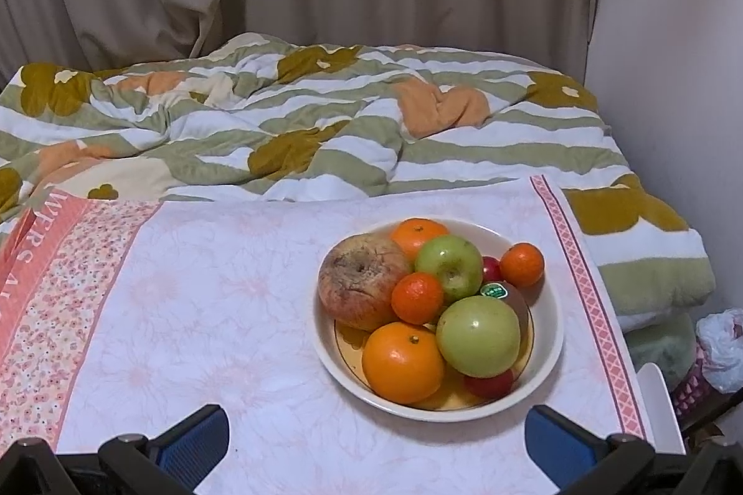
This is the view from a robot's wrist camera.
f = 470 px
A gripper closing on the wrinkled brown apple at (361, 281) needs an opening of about 59 mm.
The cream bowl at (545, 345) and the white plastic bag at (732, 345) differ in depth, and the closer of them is the cream bowl.
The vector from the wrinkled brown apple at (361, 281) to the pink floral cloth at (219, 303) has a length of 152 mm.
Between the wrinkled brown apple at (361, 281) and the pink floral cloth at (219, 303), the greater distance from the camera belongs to the pink floral cloth.
